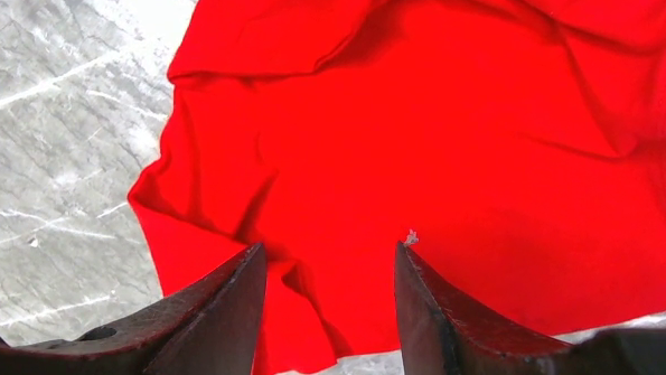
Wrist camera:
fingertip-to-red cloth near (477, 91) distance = 4.4 inches
